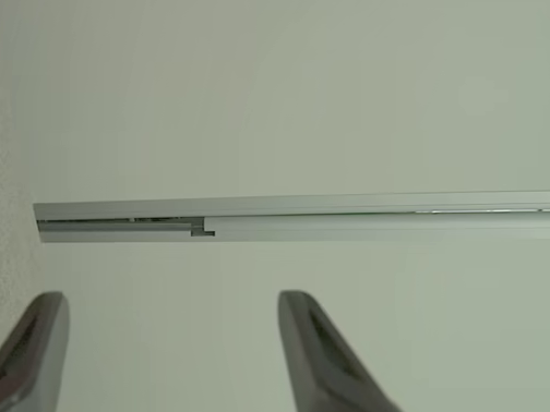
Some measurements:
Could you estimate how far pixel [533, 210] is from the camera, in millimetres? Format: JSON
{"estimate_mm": 852}
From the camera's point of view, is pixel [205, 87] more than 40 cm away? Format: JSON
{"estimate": true}
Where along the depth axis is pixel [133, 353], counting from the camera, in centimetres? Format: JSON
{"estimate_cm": 88}
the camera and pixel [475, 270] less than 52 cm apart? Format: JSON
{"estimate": false}
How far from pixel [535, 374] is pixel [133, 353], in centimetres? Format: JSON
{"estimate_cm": 70}
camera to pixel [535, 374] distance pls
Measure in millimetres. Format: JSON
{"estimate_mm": 984}
